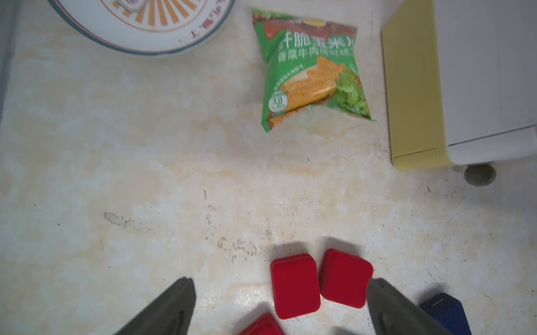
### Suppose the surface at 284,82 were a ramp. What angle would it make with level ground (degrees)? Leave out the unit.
22

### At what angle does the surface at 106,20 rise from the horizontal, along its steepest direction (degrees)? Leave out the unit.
7

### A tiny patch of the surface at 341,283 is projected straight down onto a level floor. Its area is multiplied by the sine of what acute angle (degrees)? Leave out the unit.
88

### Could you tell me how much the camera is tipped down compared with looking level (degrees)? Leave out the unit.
81

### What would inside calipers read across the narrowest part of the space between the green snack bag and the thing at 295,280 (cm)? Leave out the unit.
13

